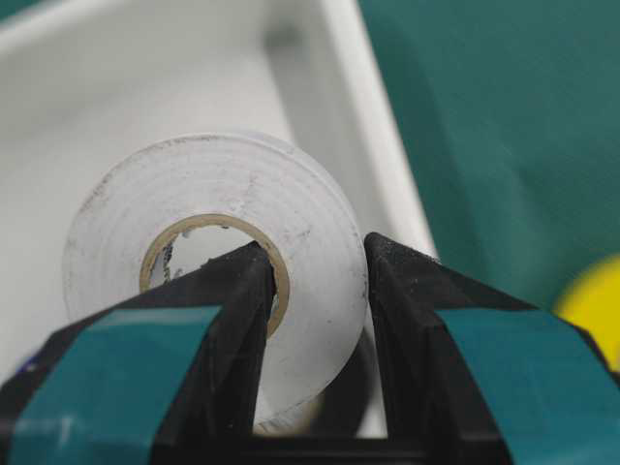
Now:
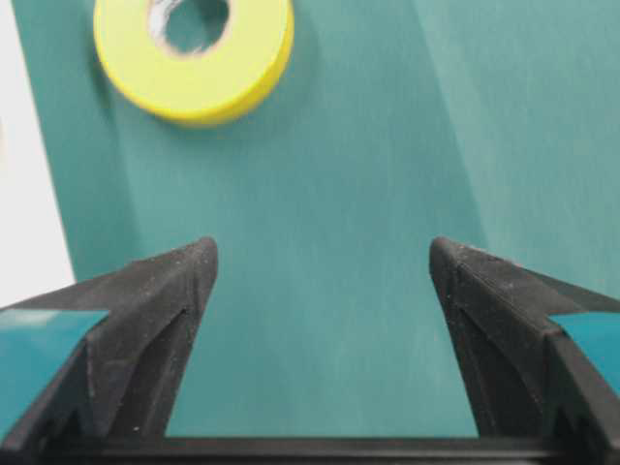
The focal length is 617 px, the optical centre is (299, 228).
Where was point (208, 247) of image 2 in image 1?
moved
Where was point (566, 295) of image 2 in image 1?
on the gripper
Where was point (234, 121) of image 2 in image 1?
out of view
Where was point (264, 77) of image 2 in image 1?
out of view
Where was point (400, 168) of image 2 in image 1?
out of view
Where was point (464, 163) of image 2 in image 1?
out of view
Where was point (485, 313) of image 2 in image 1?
on the gripper
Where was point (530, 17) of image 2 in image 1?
out of view
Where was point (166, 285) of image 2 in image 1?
on the gripper
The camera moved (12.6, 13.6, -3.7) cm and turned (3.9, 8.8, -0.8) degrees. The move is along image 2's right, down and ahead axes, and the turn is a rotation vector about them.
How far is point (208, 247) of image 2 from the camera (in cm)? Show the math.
In image 1: it moved, so can't triangulate
Estimated depth ≈ 15.8 cm
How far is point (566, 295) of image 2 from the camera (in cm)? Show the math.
In image 1: it moves with the camera, so can't triangulate
Estimated depth ≈ 11.3 cm
